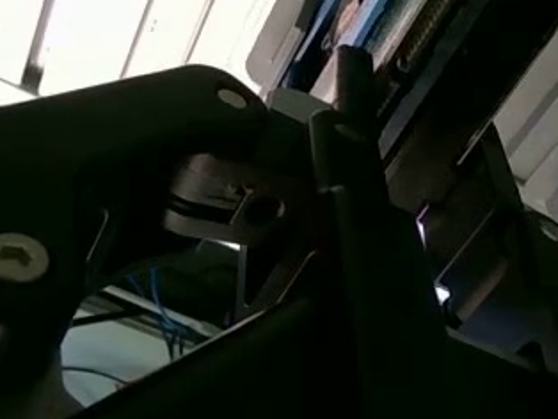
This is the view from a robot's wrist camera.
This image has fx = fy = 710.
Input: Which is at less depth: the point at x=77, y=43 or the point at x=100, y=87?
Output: the point at x=100, y=87
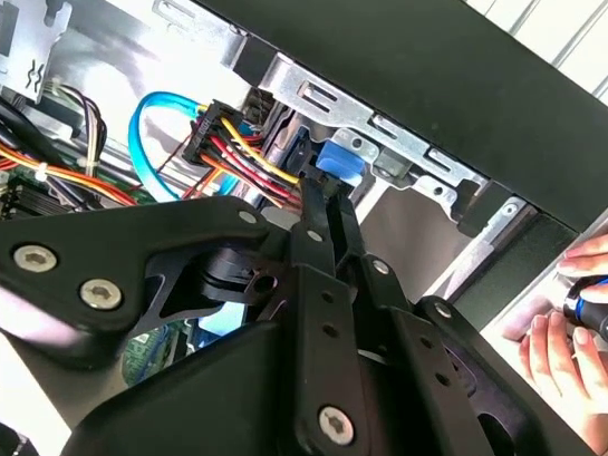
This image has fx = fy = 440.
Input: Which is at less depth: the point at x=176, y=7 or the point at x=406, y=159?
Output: the point at x=176, y=7
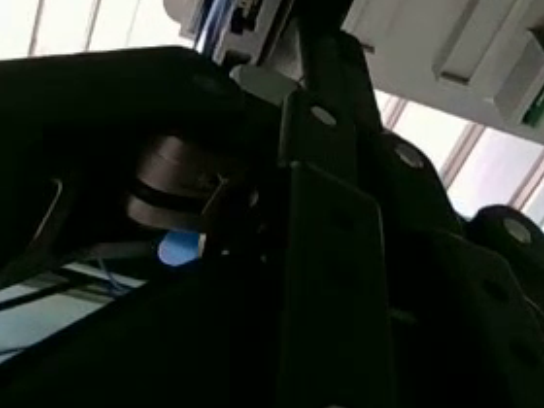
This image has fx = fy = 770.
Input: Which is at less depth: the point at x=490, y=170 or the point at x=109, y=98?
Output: the point at x=109, y=98
